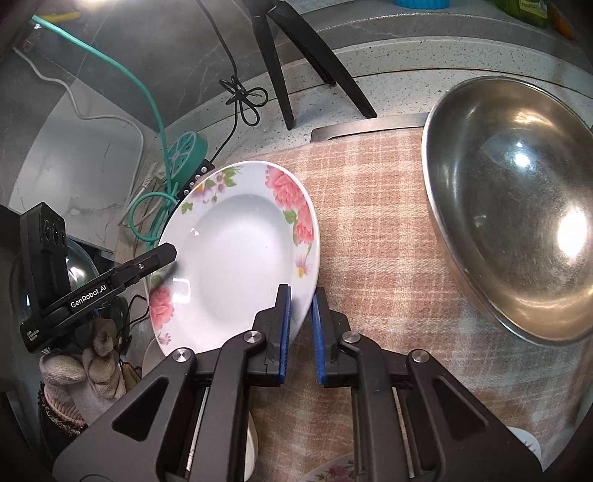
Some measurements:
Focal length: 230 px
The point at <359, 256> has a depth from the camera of 0.154 meters.
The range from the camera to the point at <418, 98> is 0.203 meters.
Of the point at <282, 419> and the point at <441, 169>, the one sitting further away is the point at <282, 419>.
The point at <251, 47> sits 0.236 meters from the camera.
